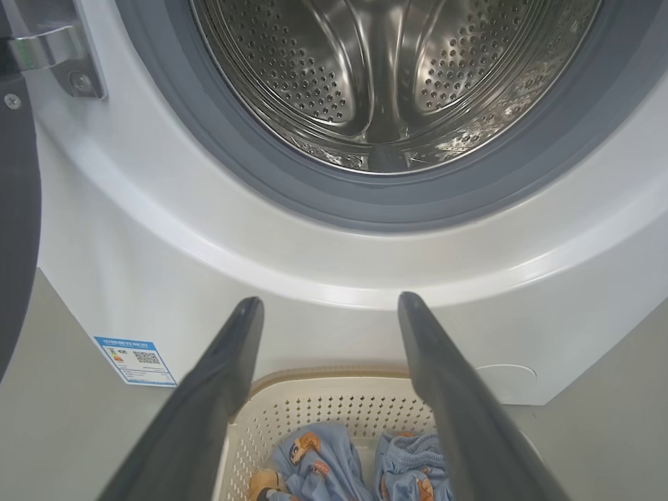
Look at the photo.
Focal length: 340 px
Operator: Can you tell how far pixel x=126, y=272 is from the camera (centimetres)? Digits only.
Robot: 28.7
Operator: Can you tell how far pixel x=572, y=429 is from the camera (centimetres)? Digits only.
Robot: 46.1
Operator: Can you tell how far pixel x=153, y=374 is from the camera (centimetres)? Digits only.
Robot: 40.6
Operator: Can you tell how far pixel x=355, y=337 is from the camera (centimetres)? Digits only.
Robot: 34.9
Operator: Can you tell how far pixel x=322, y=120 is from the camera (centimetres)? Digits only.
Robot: 55.3
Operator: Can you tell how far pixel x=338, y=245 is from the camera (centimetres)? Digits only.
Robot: 29.2
